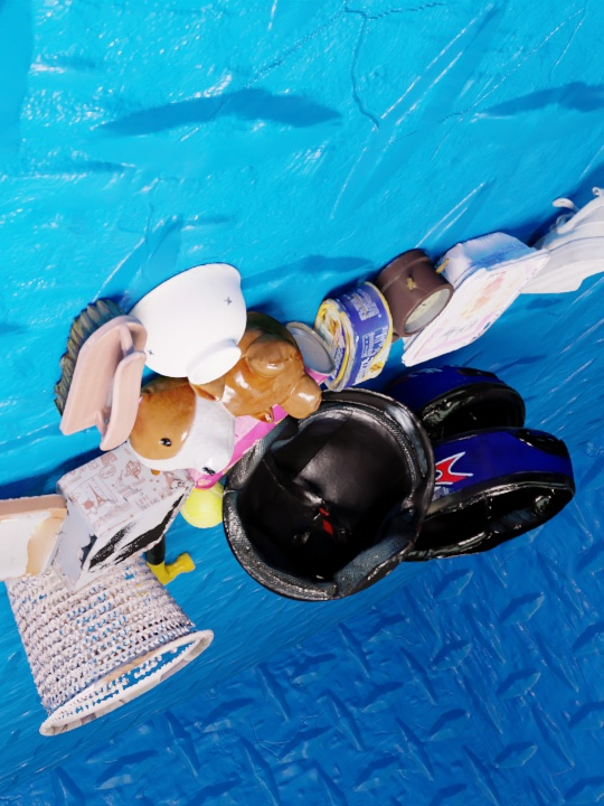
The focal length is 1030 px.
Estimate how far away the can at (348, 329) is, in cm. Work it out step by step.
Opposite edges: (353, 282), (353, 386)
Actual size across the line of sight ≈ 10.8 cm
Size in the image = 386 - 282 = 104 px
Depth = focal length · actual size / size in the image = 1030 · 10.8 / 104 = 107.0 cm
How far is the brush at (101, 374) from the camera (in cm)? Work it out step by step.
Opposite edges: (124, 312), (99, 446)
Actual size across the line of sight ≈ 11.1 cm
Size in the image = √((124 - 99)² + (446 - 312)²) = 136 px
Depth = focal length · actual size / size in the image = 1030 · 11.1 / 136 = 84.1 cm
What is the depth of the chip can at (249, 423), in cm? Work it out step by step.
Opposite edges: (271, 316), (207, 489)
Actual size across the line of sight ≈ 19.4 cm
Size in the image = √((271 - 207)² + (489 - 316)²) = 184 px
Depth = focal length · actual size / size in the image = 1030 · 19.4 / 184 = 108.6 cm
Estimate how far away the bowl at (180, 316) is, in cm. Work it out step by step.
Opposite edges: (197, 265), (197, 384)
Actual size across the line of sight ≈ 10.1 cm
Size in the image = 384 - 265 = 119 px
Depth = focal length · actual size / size in the image = 1030 · 10.1 / 119 = 87.4 cm
